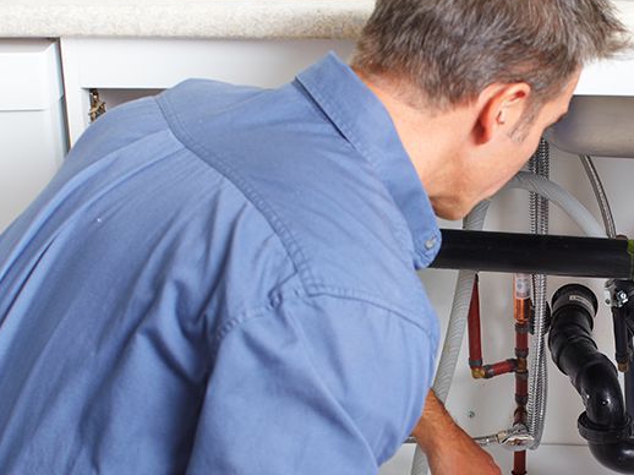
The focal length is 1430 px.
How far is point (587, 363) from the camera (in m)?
1.75
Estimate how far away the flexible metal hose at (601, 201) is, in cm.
184.5
